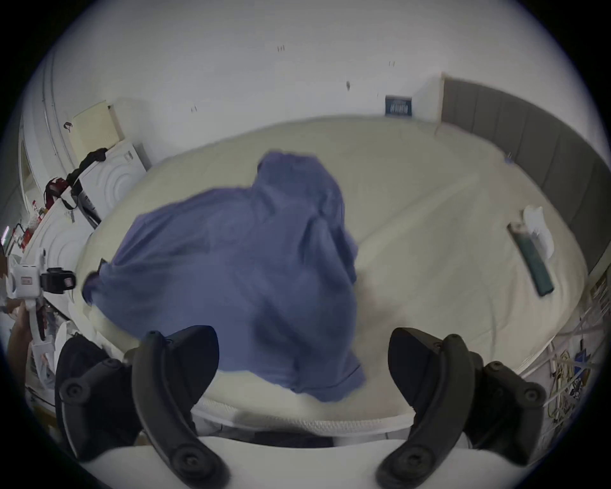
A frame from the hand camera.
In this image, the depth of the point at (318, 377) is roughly 143 mm.
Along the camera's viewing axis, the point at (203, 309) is 204 mm out.
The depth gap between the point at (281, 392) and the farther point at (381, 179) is 190 mm.
